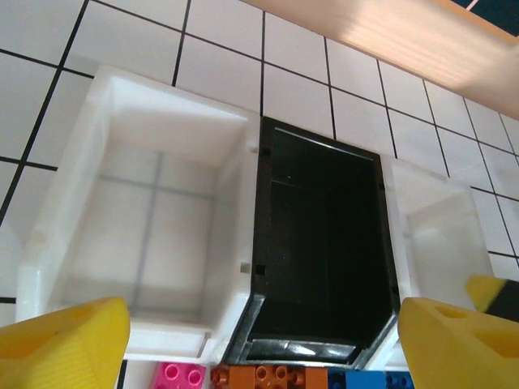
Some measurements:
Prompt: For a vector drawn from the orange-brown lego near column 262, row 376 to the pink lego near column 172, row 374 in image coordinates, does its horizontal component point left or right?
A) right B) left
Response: B

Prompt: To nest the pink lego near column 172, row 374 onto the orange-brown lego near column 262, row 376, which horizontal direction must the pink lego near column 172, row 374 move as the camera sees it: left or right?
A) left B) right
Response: B

